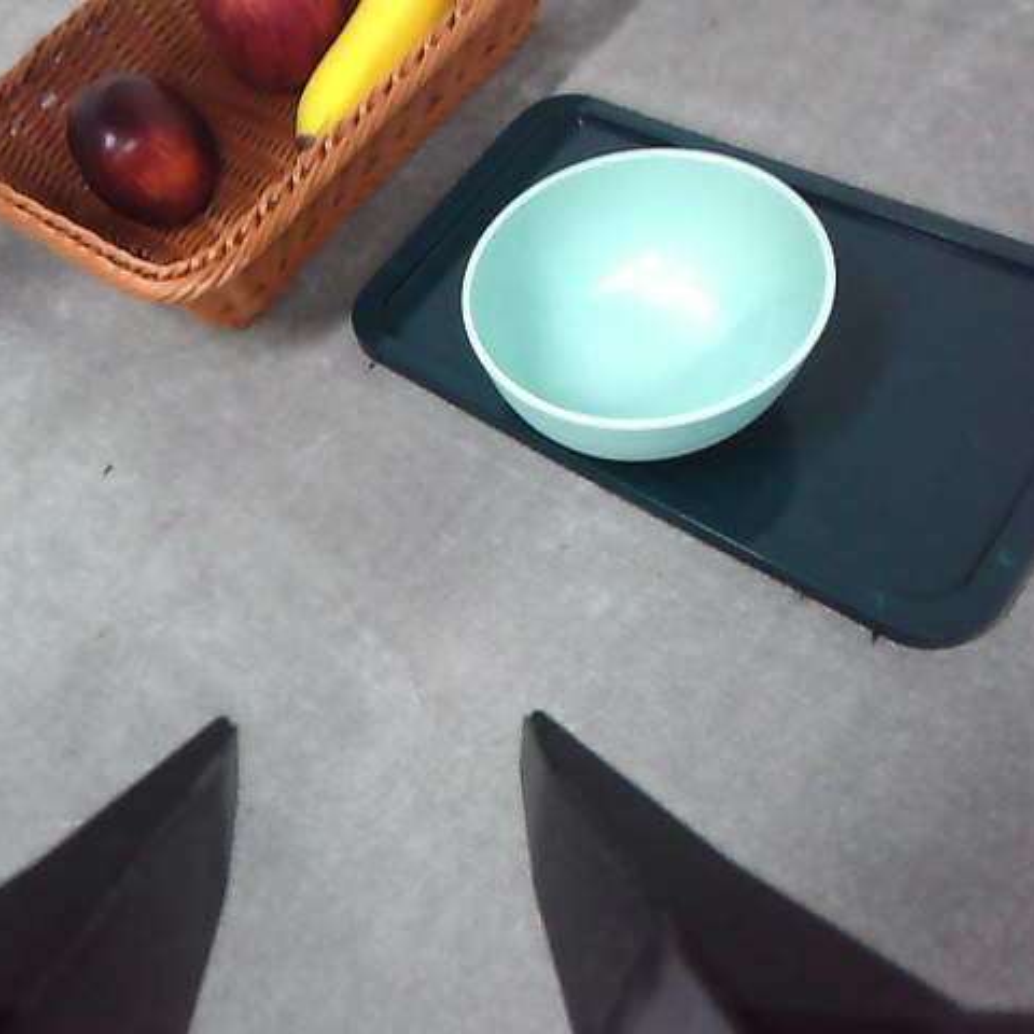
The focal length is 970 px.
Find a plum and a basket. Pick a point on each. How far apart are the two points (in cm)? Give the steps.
Plum: at (145, 145), depth ≈ 42.9 cm
Basket: at (210, 268), depth ≈ 37.1 cm
Offset in the image plane ≈ 7.8 cm
Depth offset = 42.9 − 37.1 = 5.8 cm
Distance = √(offset in the image plane² + depth offset²) = √(7.8² + 5.8²) = 9.7 cm
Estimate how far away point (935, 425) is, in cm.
33.7
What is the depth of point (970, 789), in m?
0.284
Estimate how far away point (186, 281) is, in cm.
37.1
